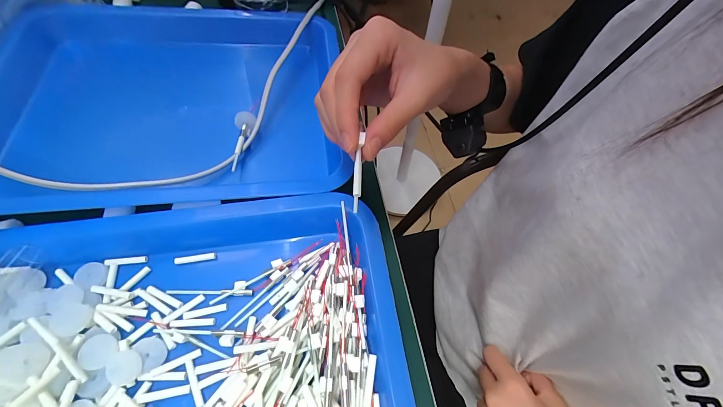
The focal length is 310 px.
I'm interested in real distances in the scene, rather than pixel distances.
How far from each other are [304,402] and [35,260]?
0.230 m

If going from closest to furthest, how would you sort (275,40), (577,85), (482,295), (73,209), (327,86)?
1. (327,86)
2. (73,209)
3. (577,85)
4. (482,295)
5. (275,40)

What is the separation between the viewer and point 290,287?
0.774 ft

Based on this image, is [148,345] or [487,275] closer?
[148,345]

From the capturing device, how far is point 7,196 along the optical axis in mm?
230

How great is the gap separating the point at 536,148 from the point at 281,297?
10.83 inches

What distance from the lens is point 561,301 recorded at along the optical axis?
0.261m

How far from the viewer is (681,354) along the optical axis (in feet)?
0.560

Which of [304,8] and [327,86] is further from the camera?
[304,8]

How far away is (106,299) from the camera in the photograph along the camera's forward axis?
0.229m

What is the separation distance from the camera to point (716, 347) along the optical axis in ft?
0.516

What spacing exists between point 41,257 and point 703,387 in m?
0.430

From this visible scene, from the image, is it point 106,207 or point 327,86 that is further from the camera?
point 106,207

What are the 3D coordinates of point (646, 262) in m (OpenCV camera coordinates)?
(0.174, 0.036, 0.190)

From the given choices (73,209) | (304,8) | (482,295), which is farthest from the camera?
(304,8)

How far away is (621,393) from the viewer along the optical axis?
0.209 metres

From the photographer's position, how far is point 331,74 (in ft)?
0.633

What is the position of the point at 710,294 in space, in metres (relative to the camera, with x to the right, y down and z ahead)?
(0.176, 0.046, 0.158)

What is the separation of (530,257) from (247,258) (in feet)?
0.783

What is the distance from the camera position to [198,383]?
207 millimetres

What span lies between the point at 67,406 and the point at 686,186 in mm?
375

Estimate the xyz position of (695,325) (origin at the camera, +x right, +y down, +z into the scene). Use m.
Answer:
(0.176, 0.065, 0.165)
